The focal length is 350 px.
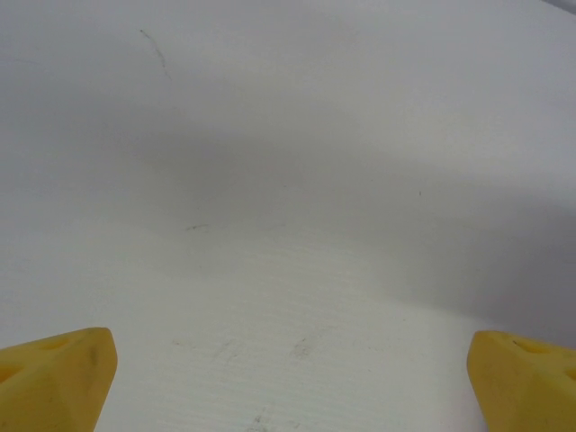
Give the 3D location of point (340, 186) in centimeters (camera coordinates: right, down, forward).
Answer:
(4.0, -2.1, 25.3)

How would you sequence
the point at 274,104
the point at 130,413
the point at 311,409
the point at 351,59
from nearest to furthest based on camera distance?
the point at 130,413, the point at 311,409, the point at 274,104, the point at 351,59

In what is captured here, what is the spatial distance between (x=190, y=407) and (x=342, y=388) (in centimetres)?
9.1

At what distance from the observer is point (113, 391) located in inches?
7.41

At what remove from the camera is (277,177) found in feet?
0.80

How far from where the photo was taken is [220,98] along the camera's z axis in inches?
9.78

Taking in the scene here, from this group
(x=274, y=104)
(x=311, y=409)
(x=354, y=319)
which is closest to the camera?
(x=311, y=409)

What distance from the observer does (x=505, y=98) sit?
316mm

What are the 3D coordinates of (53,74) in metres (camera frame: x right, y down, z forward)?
(-0.149, -0.091, 0.225)

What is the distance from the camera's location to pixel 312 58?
277 millimetres

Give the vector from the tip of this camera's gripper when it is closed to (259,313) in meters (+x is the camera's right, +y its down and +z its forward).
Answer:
(-0.018, 0.026, 0.124)

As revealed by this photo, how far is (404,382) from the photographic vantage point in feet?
0.75

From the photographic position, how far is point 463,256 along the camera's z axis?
262mm

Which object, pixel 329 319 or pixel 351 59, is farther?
pixel 351 59

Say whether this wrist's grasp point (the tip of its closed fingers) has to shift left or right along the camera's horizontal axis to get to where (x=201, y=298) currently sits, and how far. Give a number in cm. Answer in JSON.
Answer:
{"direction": "left", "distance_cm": 5.2}

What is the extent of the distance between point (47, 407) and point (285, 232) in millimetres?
173

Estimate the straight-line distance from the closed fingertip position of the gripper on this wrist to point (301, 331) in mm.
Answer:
133

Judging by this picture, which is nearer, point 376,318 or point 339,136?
point 376,318

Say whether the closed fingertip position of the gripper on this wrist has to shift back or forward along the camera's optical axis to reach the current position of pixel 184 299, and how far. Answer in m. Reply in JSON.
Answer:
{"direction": "forward", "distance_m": 0.116}

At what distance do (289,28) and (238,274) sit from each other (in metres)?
0.20

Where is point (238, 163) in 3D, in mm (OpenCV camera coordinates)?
(-31, -36, 240)

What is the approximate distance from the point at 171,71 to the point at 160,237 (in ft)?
0.39

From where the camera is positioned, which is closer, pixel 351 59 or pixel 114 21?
pixel 114 21

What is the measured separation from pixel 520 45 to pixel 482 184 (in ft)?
0.54

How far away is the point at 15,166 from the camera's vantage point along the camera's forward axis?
206 millimetres

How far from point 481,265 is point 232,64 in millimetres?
239

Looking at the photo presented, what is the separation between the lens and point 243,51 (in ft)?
0.86
